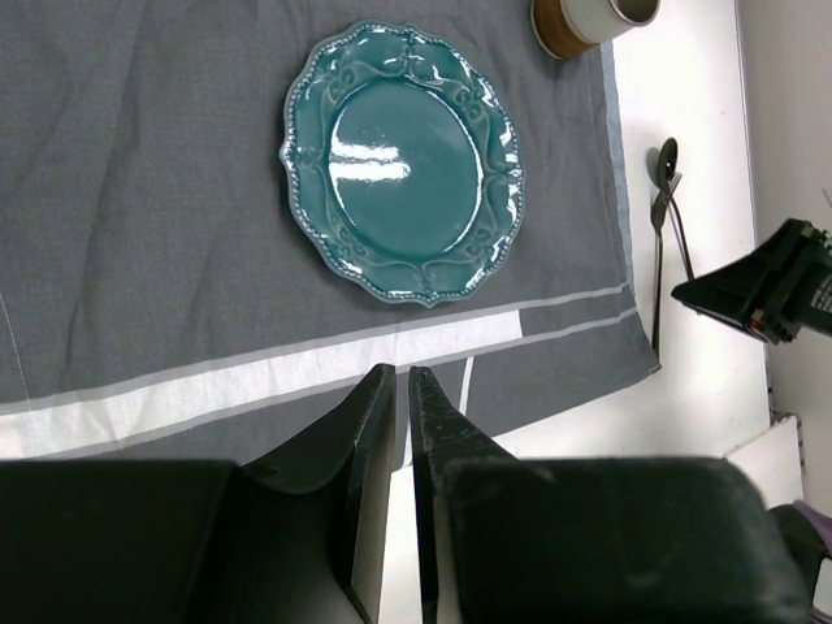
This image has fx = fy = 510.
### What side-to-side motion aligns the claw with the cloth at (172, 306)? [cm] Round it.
Approximately 14 cm left.

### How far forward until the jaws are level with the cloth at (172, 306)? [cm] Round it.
It's 12 cm.

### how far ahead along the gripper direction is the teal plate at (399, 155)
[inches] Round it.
The teal plate at (399, 155) is 10 in ahead.

